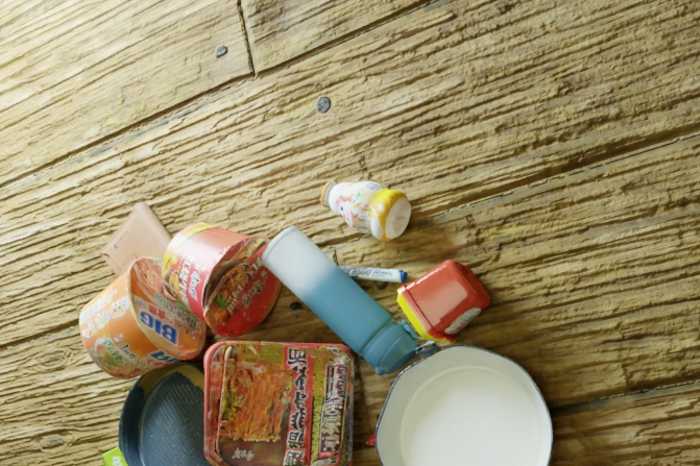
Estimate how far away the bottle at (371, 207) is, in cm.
116.3
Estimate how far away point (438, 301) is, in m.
1.06
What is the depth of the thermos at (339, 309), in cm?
117.1
